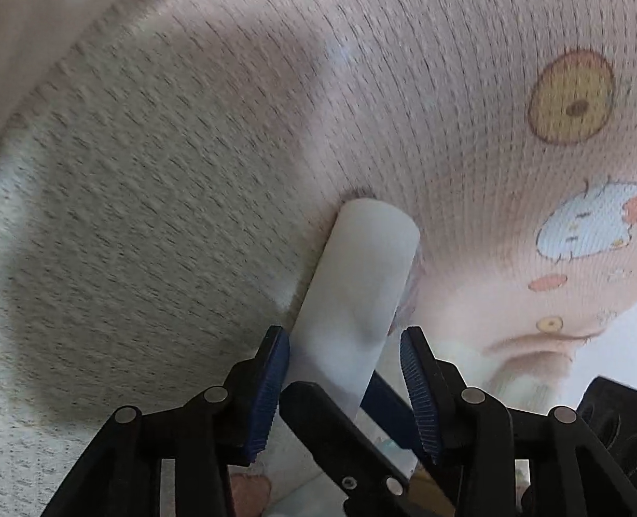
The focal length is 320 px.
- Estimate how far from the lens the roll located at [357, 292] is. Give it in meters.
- Around 0.128m.
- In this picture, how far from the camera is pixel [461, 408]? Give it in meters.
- Around 0.068m.
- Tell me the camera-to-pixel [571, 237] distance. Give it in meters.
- Around 0.234m.
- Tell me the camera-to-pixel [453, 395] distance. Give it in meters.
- Around 0.074m.
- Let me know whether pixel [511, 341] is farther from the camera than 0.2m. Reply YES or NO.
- YES.
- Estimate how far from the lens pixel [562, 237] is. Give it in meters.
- Around 0.236m.
